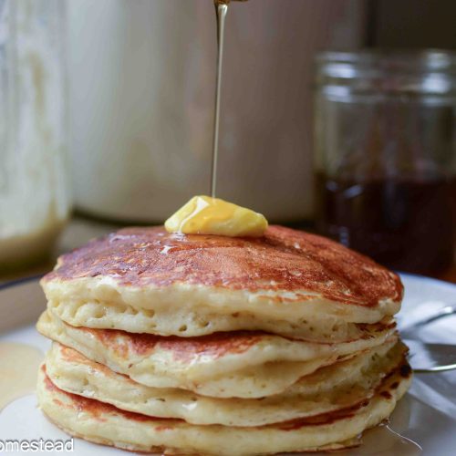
(1) distance from the pancake at <222, 286> to pixel <200, 246>?
Solution: Approximately 33 mm
(2) What is the Euclidean distance between pixel <27, 326> and the pat of butter at <216, 219>?
Solution: Approximately 109 mm
(3) Estimate how far pixel <169, 273> lies from pixel <155, 313> in the physical scene.
Solution: Approximately 13 mm
(4) Give me the depth of the pat of butter.
Solution: Approximately 383 mm
(5) What depth would a depth sensor at the camera report for pixel <155, 313>?
Solution: Approximately 345 mm
(6) camera to the pancake at <222, 286> distance pls
Solution: Approximately 339 mm
(7) Which is farther from the spot the photo was taken from, pixel <169, 273> or pixel <27, 326>?
Solution: Pixel <27, 326>
